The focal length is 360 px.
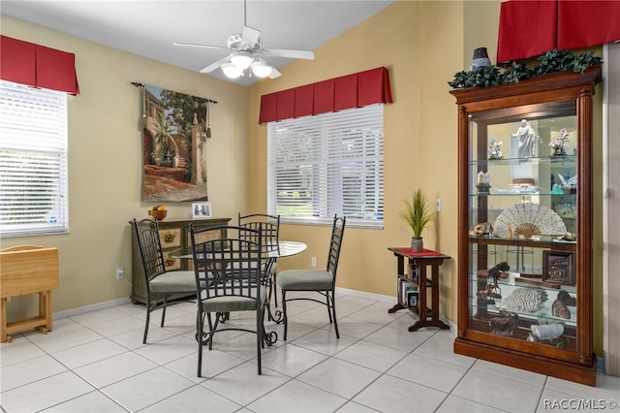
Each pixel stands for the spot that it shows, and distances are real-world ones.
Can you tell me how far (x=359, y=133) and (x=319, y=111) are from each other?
632 millimetres

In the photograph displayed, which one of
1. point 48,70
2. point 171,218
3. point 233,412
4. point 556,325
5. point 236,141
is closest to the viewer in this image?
point 233,412

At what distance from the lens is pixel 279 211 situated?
5.30 meters

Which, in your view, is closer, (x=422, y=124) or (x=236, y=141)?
(x=422, y=124)

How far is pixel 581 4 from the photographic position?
2461mm

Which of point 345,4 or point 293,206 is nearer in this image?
point 345,4

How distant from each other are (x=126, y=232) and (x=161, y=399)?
251 centimetres

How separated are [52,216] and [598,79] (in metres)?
4.71

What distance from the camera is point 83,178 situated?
382cm

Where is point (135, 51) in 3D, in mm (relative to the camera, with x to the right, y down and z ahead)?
(-2009, -1775, 4188)

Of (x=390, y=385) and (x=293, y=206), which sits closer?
(x=390, y=385)

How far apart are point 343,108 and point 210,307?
2921 millimetres

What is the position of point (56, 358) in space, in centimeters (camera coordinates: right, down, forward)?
(-192, 115, 276)

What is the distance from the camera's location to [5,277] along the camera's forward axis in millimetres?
3037

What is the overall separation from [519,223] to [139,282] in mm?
3797

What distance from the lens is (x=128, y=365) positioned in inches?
104

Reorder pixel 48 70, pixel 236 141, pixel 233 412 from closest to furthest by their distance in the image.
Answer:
pixel 233 412 < pixel 48 70 < pixel 236 141

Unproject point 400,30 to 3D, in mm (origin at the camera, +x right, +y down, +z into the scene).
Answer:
(995, -1931, 4004)

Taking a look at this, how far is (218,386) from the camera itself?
233cm

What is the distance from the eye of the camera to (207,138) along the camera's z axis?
4969 millimetres

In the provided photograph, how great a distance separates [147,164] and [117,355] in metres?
2.27

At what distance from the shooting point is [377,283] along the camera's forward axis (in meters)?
4.29

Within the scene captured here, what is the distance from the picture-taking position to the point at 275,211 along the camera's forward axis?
5.36m
